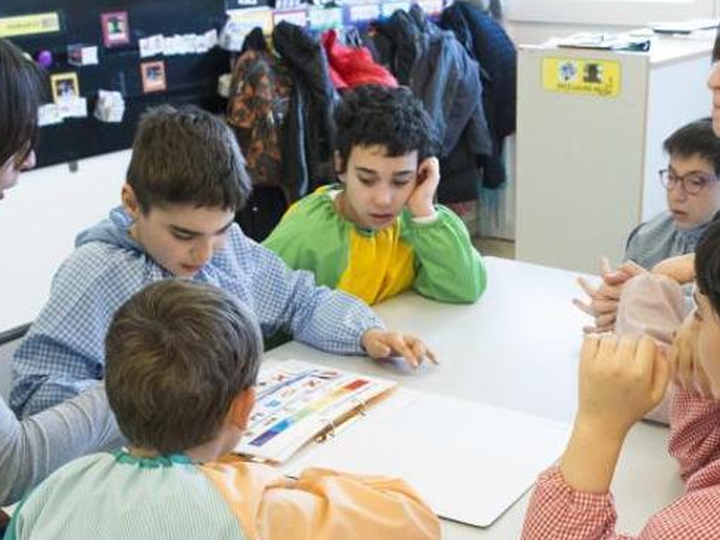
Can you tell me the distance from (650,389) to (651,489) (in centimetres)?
32

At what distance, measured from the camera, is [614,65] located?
319 centimetres

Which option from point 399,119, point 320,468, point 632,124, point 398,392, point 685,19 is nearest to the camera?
point 320,468

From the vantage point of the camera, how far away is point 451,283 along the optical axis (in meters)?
2.13

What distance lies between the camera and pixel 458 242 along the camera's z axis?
2.13 metres

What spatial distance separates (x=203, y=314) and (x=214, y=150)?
574 millimetres

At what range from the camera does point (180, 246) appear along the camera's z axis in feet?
5.63

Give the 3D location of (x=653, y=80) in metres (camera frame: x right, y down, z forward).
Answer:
(0.88, -0.57, 3.14)

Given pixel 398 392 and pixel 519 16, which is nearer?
pixel 398 392

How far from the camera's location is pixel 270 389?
5.49 feet

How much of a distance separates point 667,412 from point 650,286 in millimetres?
225

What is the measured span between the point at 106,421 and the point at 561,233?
89.7 inches

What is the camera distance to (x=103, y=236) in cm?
173

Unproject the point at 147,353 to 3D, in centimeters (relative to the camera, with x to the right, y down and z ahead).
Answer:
(-23, 9, 118)

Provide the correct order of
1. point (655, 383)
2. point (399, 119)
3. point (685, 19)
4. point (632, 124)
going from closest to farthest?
point (655, 383), point (399, 119), point (632, 124), point (685, 19)

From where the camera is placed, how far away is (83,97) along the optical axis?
10.8 ft

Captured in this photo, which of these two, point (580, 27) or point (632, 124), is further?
point (580, 27)

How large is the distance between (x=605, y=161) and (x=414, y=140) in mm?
1280

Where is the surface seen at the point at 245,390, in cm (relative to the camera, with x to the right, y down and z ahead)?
(-13, 14, 122)

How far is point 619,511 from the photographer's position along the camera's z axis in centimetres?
129

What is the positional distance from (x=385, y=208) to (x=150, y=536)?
3.97 ft

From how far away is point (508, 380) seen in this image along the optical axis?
1723 mm

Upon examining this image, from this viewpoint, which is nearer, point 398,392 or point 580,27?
point 398,392
